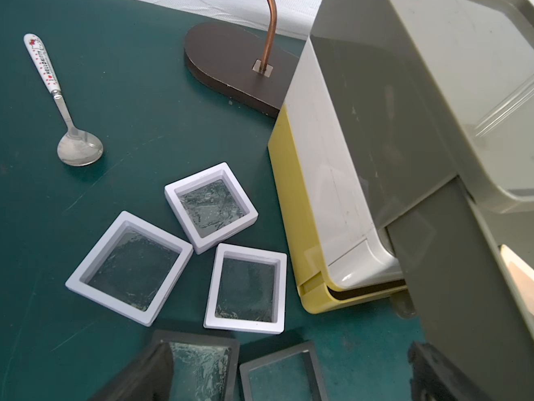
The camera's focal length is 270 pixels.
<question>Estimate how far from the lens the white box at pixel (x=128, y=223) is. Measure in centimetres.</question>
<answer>around 24.1 centimeters</answer>
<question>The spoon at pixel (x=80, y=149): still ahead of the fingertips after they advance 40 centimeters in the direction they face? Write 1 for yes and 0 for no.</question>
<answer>0</answer>
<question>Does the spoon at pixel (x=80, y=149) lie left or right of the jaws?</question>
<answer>left</answer>
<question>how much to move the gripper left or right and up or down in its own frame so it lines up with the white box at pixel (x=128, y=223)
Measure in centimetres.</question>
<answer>14.4 centimeters to the left, 3.4 centimeters down</answer>
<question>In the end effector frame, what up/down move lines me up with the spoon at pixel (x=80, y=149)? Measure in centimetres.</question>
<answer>1.7 centimeters up</answer>
